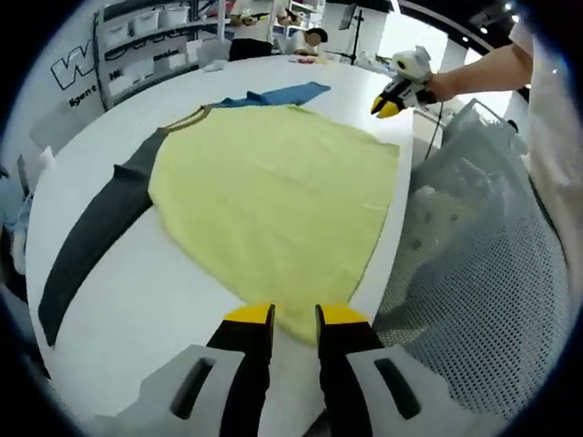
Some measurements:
Input: the garment at x=273, y=205 vs the spot at pixel x=174, y=343, which is further away
Output: The garment at x=273, y=205 sits farther back.
Input: Please compute the straight-line distance between the spot at pixel x=365, y=290 and the white table at x=137, y=291. (in cm)
Output: Around 22.2 cm, point to point.
Input: Give the depth of the spot at pixel x=336, y=181 relative to the camera. (in cm)
Output: It's about 24.6 cm away.
Input: Which is closer to where the photo was taken from, the white table at x=137, y=291 or the spot at pixel x=393, y=270?
Output: Pretty sure it's the white table at x=137, y=291.
Input: Give the depth of the spot at pixel x=213, y=292 relative to the camera. (in cm)
Output: Approximately 14.8 cm.
